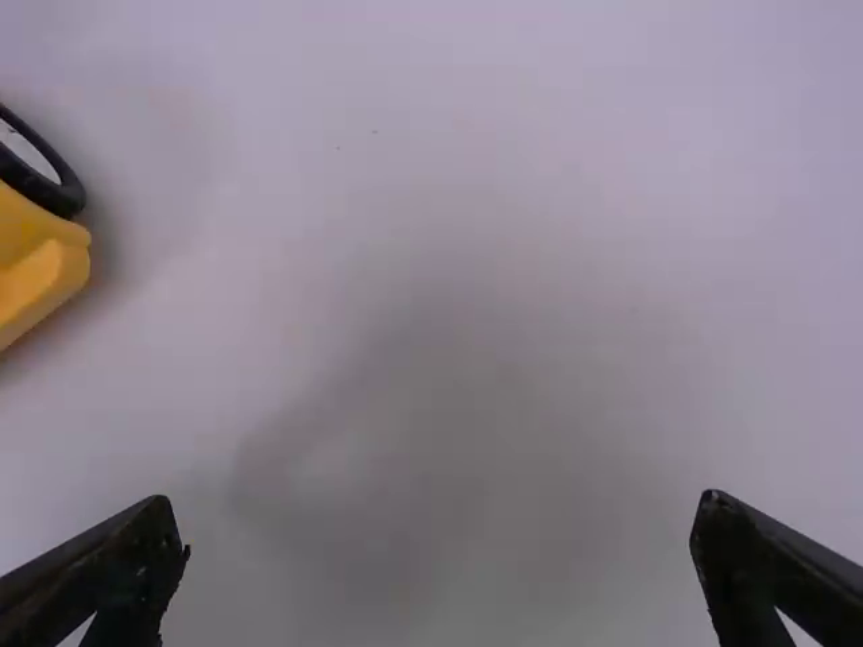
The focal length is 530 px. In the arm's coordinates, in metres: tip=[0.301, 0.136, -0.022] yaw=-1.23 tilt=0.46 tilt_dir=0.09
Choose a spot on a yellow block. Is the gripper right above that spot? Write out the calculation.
Yellow block: pixel (43, 248)
Spot straight below the gripper: (426, 491)
Offset right in the image: about -0.062 m
Offset up in the image: about 0.049 m
Image right, in the arm's axes = (cos(yaw), sin(yaw)) = (cos(-1.23), sin(-1.23)) = (0.334, -0.942)
Image up, in the arm's axes = (-sin(yaw), cos(yaw)) = (0.942, 0.334)
Move = offset right * image right + offset up * image up = -0.062 * (0.334, -0.942) + 0.049 * (0.942, 0.334) = (0.025, 0.075) m
New position = tip + move = (0.301, 0.136) + (0.025, 0.075) = (0.326, 0.211) m
Distance to move = sqrt(0.025^2 + 0.075^2) = 0.079 m
Lined up (within 0.02 m)? 0.079 >= 0.02, so no
